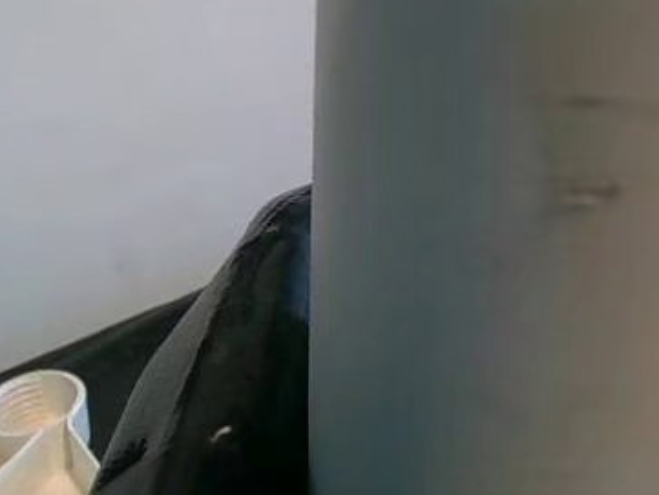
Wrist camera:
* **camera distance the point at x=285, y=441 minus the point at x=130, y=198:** -589 mm
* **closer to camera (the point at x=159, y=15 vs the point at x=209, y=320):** the point at x=209, y=320
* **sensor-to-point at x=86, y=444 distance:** 466 mm
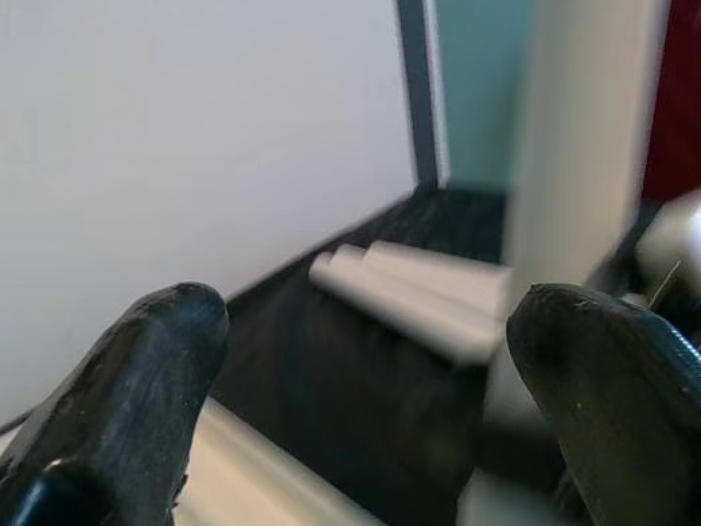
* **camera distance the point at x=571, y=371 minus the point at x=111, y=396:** 24 mm
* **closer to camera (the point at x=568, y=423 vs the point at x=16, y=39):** the point at x=568, y=423
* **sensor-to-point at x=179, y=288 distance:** 90 mm
